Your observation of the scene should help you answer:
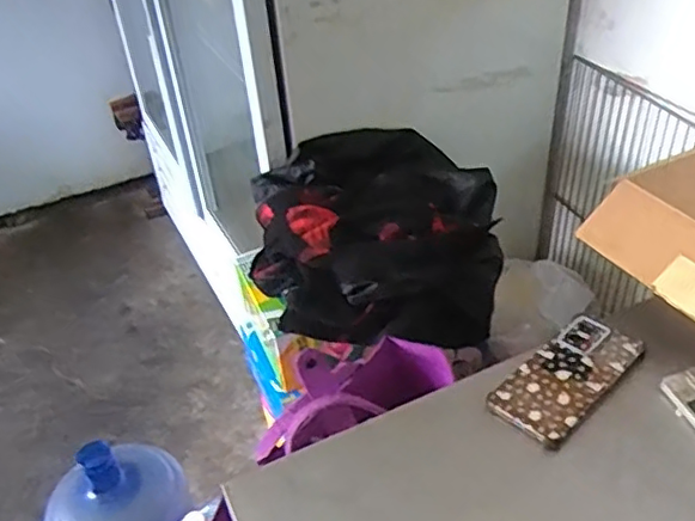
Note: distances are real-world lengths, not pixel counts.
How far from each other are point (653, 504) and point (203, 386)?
55.87 inches

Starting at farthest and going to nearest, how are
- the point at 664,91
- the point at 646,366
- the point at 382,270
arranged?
1. the point at 664,91
2. the point at 382,270
3. the point at 646,366

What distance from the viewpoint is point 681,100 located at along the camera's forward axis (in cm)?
107.3

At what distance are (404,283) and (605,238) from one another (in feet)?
0.864

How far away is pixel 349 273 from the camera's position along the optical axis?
3.258 ft

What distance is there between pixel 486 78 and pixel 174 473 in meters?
0.863

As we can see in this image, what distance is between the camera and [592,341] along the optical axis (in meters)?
0.742

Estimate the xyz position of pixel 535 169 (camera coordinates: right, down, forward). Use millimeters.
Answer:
(359, -175, 1372)

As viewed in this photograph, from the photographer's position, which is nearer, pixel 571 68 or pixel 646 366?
pixel 646 366

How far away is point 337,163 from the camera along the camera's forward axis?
1.074 meters

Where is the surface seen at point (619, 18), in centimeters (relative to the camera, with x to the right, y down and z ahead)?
(43.1, -38.5, 114.6)

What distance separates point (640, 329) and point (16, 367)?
5.388 ft

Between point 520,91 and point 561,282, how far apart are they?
353 mm

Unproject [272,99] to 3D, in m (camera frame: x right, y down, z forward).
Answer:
(-0.114, -0.242, 1.057)

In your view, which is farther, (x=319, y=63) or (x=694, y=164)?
(x=319, y=63)

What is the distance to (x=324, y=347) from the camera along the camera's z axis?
101.0 centimetres

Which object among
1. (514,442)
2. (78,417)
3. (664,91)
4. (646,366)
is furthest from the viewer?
(78,417)

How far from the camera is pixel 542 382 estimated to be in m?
0.706

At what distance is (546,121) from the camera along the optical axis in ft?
4.313

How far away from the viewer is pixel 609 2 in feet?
3.790

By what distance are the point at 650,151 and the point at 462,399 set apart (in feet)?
2.256

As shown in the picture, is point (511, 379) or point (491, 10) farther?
point (491, 10)

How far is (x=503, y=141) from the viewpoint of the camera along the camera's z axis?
1283mm
